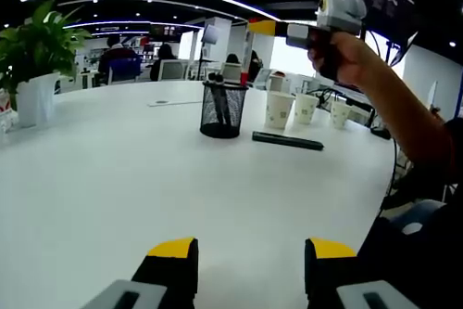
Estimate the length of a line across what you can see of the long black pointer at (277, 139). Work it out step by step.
Real span: about 15.0 cm
Opposite edges: (251, 135), (323, 146)
Span in pixels = sqrt((323 - 251)^2 + (146 - 135)^2) = 73 px
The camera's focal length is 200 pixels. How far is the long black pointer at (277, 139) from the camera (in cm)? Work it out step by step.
Distance from the camera = focal length * real span / span in pixels = 200 * 15.0 / 73 = 41.1 cm
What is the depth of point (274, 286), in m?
0.124
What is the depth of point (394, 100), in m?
0.237
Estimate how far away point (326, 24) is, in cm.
24.7
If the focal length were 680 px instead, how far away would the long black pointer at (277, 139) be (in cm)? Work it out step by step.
Distance from the camera = focal length * real span / span in pixels = 680 * 15.0 / 73 = 139.7 cm
